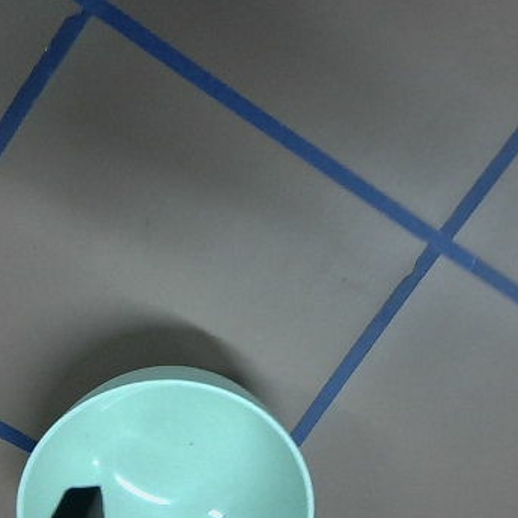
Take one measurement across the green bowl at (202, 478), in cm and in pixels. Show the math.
Real span ≈ 14.2 cm
Edge pixels: (20, 486), (310, 486)
Apparent span = 310 - 20 = 290 px
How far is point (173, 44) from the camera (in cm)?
36.9
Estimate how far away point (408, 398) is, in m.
0.42
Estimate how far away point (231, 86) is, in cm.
37.6
